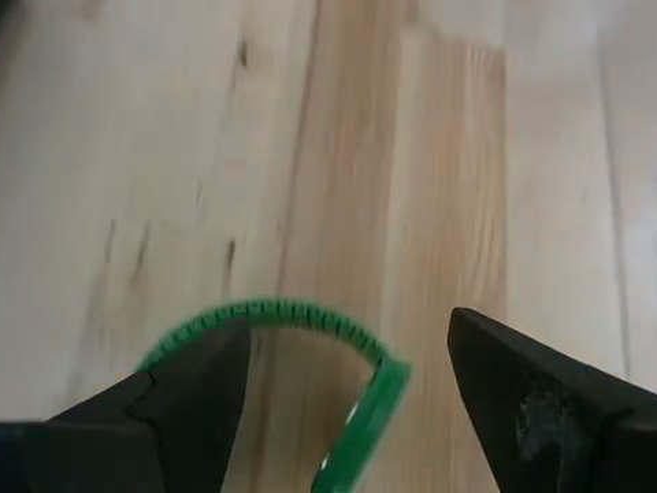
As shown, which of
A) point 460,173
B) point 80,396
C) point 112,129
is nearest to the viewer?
point 80,396

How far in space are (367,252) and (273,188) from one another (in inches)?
1.49

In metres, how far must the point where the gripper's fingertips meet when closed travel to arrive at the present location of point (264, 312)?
0.036

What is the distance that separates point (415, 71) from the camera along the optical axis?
0.172 m

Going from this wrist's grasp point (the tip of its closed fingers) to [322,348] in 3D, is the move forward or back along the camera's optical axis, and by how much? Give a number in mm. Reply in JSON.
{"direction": "forward", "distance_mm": 27}

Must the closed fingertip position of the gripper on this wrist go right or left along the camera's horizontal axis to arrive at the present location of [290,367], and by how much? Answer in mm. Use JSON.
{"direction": "left", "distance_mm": 18}

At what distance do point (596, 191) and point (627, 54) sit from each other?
72 mm

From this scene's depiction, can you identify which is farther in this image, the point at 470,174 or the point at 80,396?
the point at 470,174

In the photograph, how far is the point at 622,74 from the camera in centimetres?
19.2

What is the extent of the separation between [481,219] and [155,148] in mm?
114

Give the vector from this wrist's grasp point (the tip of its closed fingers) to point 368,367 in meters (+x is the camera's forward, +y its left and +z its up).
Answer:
(0.028, -0.006, -0.017)

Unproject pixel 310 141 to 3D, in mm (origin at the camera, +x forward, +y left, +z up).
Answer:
(155, 7, 36)

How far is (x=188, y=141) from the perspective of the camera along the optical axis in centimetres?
14.6

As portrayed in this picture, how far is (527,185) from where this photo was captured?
6.58 inches

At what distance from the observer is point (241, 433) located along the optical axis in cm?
12.5

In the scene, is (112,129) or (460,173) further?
(460,173)

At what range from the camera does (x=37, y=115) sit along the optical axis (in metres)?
0.139

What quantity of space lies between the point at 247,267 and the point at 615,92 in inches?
6.68

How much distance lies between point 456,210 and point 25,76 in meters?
0.152

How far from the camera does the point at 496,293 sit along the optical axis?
0.501 feet

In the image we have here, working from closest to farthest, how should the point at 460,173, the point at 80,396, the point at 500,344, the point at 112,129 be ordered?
the point at 500,344
the point at 80,396
the point at 112,129
the point at 460,173

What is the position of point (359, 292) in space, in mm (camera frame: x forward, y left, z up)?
(143, -10, -15)

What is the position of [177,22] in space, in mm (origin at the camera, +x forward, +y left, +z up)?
(158, 55, 81)

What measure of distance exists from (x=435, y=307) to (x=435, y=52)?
0.332ft

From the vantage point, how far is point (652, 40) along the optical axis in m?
0.201

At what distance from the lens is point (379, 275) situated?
14.6 centimetres

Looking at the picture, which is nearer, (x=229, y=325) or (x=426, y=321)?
(x=229, y=325)
